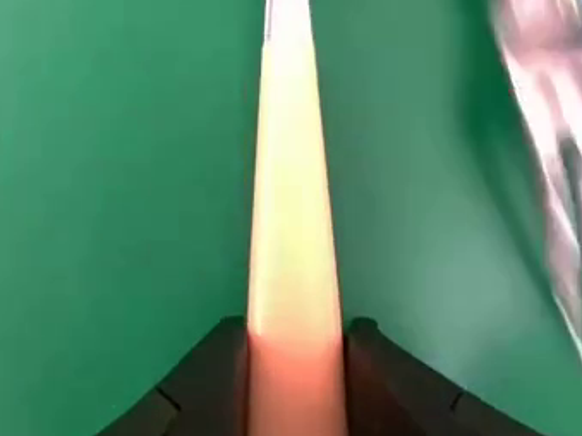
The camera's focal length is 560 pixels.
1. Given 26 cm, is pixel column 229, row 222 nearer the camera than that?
yes
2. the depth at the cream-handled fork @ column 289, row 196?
around 10.2 cm
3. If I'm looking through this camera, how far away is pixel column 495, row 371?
around 11.6 cm
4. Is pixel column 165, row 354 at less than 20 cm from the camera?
yes
